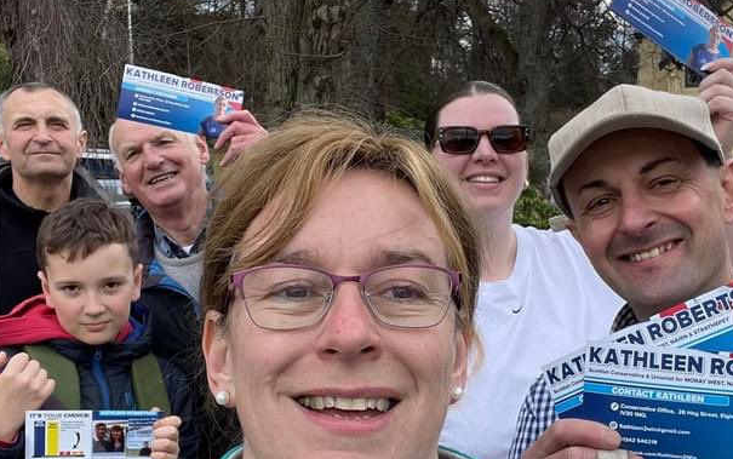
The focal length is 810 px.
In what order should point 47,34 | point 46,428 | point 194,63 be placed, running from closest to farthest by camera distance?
point 46,428
point 47,34
point 194,63

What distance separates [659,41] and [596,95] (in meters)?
10.8

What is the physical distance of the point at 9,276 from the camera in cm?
297

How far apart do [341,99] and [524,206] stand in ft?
11.9

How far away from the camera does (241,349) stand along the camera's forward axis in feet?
4.80

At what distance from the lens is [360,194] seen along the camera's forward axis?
1.49 meters

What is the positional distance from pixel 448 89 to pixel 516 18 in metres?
1.82

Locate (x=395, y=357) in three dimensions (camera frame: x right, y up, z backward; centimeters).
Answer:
(5, -22, -140)

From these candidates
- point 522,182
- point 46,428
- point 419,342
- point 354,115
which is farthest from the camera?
point 522,182

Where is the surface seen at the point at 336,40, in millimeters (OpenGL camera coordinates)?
(-203, 1271, -5384)

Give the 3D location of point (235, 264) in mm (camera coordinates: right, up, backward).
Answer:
(-244, -65, -1516)

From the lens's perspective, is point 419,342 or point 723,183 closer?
point 419,342

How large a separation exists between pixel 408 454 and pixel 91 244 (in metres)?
1.48

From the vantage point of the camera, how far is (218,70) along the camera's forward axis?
7.15m

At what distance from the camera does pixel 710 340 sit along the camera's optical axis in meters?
1.54

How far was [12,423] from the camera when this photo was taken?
7.09ft

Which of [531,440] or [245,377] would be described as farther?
[531,440]

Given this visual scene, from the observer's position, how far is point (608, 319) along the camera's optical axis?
2.49 meters

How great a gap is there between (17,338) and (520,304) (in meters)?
1.52

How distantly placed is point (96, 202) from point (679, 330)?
1906 millimetres

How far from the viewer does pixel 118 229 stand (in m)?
2.59

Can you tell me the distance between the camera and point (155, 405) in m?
2.42

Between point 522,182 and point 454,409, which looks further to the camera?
point 522,182
